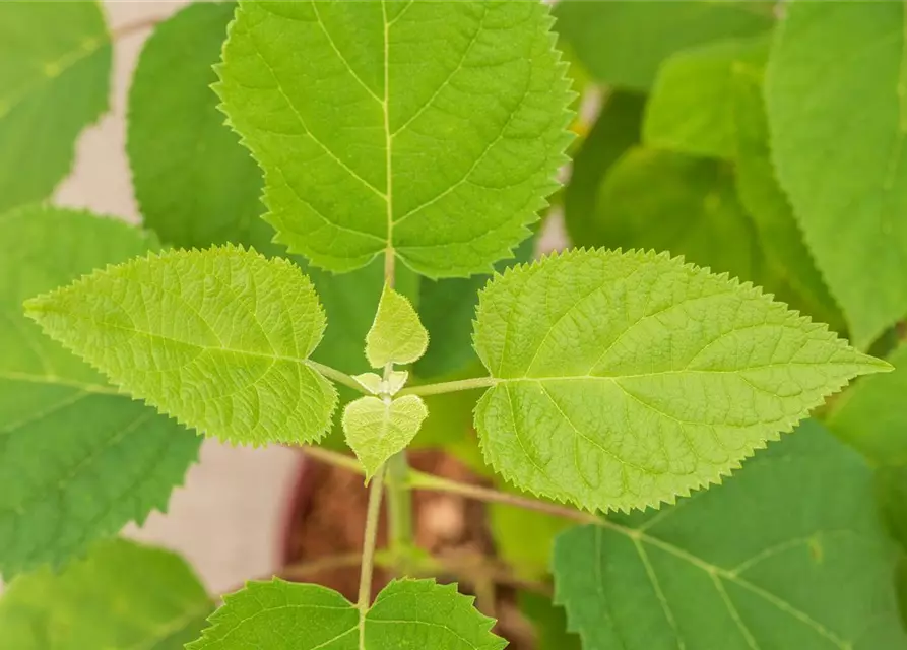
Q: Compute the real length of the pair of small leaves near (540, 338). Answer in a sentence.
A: The object referred to as the pair of small leaves near (540, 338) is roughly 16.5 cm long.
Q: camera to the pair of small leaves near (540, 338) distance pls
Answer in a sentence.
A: As far as I can tell, the pair of small leaves near (540, 338) is 26.4 cm from the camera.
